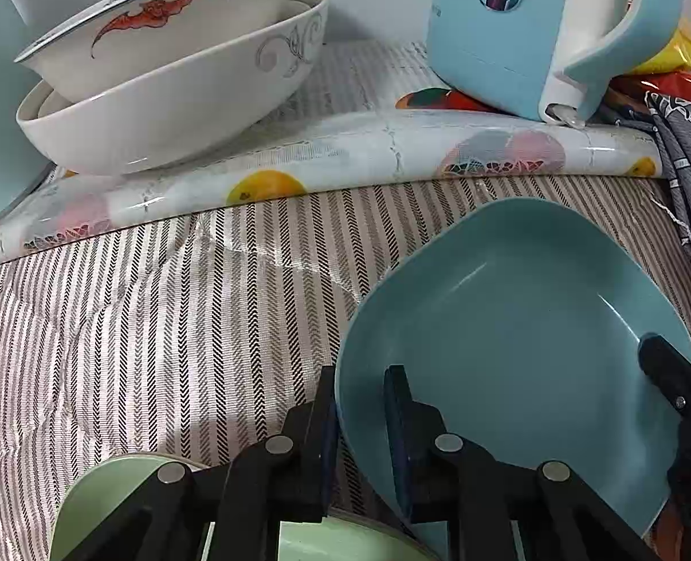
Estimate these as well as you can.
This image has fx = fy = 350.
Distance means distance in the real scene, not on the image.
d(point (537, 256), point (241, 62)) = 150 millimeters
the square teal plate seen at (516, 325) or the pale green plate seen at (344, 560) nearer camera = the pale green plate
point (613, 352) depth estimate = 125 millimeters
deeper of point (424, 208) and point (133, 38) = point (424, 208)
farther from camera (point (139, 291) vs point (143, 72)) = point (139, 291)
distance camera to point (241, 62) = 116 millimeters
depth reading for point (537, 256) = 141 millimeters
